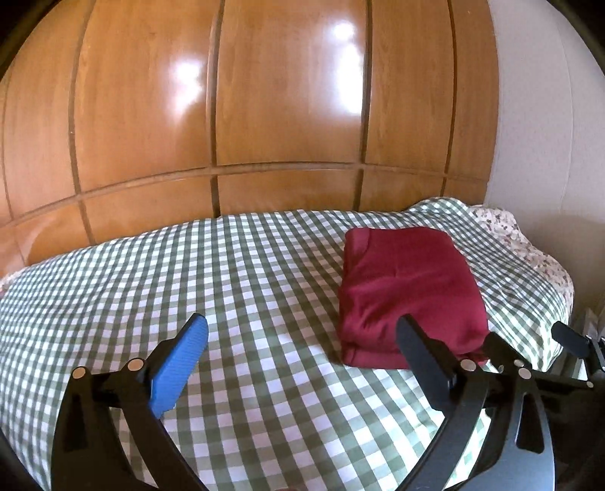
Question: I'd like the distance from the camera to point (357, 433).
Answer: Its depth is about 17.0 cm.

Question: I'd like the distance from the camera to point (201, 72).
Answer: Its depth is about 37.5 cm.

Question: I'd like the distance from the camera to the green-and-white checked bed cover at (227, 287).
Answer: Its depth is about 35.3 cm.

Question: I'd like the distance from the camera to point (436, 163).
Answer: Its depth is about 69.5 cm.

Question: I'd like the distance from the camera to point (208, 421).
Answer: Its depth is about 17.4 cm.

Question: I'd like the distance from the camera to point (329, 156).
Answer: Its depth is about 58.1 cm.

